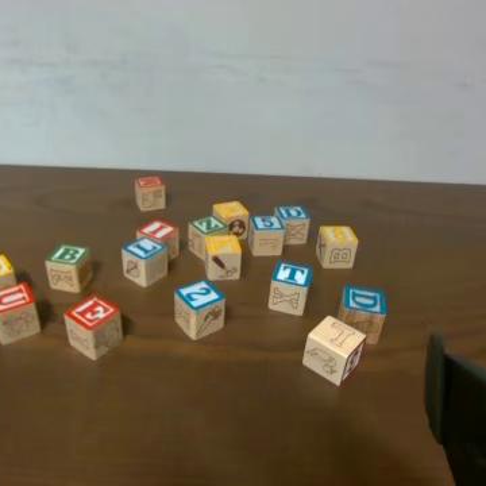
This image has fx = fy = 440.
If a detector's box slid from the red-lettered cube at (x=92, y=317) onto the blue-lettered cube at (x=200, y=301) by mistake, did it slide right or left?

right

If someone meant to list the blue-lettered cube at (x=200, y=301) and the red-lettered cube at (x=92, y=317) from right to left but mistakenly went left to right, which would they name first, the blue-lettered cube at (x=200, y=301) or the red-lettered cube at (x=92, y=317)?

the red-lettered cube

